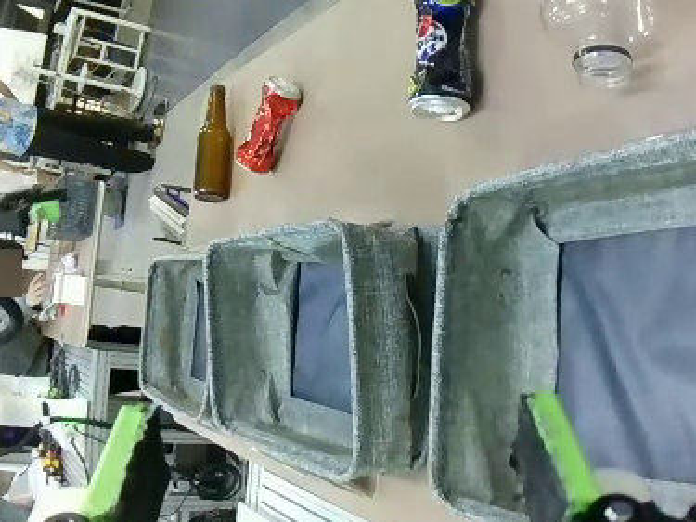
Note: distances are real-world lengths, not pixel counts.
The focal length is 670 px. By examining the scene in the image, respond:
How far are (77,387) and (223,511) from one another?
739mm

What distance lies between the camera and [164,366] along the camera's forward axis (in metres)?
1.06

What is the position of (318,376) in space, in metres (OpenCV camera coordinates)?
(-0.032, 0.128, 0.733)

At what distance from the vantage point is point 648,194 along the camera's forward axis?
15.97 inches

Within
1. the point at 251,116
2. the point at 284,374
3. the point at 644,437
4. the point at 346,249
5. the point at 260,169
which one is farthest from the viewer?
the point at 251,116

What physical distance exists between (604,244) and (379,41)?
1.288 feet

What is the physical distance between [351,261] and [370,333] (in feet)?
0.20

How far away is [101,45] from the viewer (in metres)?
5.14

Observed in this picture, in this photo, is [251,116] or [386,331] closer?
[386,331]

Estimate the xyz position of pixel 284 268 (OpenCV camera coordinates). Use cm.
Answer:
(-7.6, 0.9, 80.0)

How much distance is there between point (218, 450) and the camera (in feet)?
8.15

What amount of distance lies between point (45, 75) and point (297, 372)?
191.42 inches

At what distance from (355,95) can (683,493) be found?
21.73 inches

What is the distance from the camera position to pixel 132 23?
5.41m

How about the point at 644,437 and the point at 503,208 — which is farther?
the point at 503,208

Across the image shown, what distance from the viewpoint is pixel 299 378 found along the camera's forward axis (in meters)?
0.76

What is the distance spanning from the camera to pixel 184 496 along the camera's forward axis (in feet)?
7.69

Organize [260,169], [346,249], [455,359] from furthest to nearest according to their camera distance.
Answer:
[260,169], [346,249], [455,359]

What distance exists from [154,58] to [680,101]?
5.24 metres

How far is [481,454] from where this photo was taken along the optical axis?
0.46 meters

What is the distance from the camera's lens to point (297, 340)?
77.8 centimetres

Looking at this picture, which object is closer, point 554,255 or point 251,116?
point 554,255

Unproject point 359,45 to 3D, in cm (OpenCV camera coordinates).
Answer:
(1.4, -25.1, 75.5)
